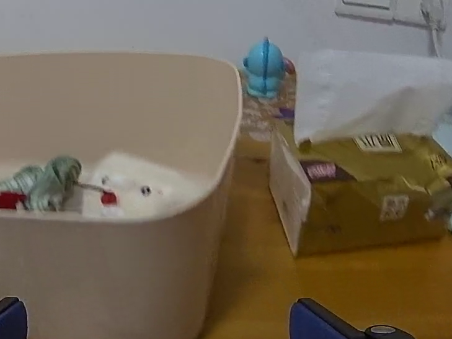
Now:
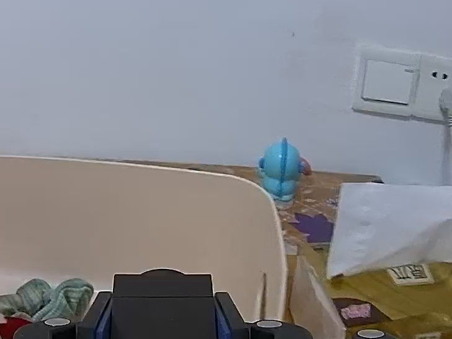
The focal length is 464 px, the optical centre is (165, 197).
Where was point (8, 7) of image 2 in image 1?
out of view
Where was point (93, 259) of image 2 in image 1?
[83, 144]
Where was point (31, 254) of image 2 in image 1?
[27, 145]
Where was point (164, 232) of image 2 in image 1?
[145, 112]
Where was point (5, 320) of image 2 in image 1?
out of view
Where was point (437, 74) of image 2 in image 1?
out of view
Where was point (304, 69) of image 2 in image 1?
out of view
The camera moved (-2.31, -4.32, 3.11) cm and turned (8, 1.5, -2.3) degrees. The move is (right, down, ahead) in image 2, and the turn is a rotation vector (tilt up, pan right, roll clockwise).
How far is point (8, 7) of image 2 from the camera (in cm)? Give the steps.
In image 1: out of view, so can't triangulate
Estimated depth ≈ 54.6 cm
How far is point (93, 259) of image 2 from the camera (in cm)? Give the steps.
In image 1: (83, 144)
Lens distortion: small
With the camera's turn undone = (83, 144) rotated by (-8, -1.5, 2.3) degrees = (72, 205)
Shift in y = 205 - 259 = -54 px
Pixels from centre = 205 - 197 = 8 px
Depth = (focal length * move down - pixels from centre * move ahead) / shift = (464 * (-4.32) - 8 * 3.11) / (-54) = (-2004.48 - 24.88) / (-54) = -2029.36 / (-54) = 37.6 cm
